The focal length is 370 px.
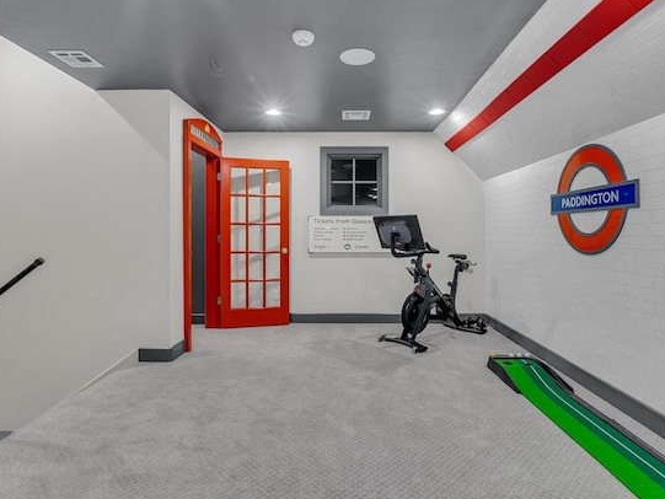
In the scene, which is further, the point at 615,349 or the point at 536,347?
the point at 536,347

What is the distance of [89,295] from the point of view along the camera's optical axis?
145 inches

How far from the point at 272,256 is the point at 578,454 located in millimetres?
3957

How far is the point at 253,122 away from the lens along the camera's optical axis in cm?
466

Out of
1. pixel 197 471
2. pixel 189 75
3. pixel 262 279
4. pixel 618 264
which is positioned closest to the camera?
pixel 197 471

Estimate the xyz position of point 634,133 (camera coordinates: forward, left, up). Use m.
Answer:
(2.43, -2.07, 0.79)

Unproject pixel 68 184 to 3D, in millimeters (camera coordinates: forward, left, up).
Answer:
(3647, 2548, 625)

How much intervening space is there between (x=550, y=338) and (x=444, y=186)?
2.41 meters

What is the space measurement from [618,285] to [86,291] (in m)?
4.62

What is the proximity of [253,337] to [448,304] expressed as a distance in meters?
2.41

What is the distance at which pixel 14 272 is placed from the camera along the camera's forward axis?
11.8ft

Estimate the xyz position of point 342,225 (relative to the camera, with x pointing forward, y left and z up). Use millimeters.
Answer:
(5098, -145, 333)

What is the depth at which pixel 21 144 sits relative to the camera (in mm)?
3572

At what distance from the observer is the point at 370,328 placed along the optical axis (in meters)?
4.80

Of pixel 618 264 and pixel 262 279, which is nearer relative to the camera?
pixel 618 264

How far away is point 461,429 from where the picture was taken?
7.49ft

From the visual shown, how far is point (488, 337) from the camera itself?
433 cm

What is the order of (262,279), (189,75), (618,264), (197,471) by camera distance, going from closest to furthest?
1. (197,471)
2. (618,264)
3. (189,75)
4. (262,279)

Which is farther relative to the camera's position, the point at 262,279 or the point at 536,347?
the point at 262,279

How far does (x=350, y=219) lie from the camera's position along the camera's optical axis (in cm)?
509

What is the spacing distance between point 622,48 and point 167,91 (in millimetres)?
3686

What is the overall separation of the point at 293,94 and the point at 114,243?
91.0 inches

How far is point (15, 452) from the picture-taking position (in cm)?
211
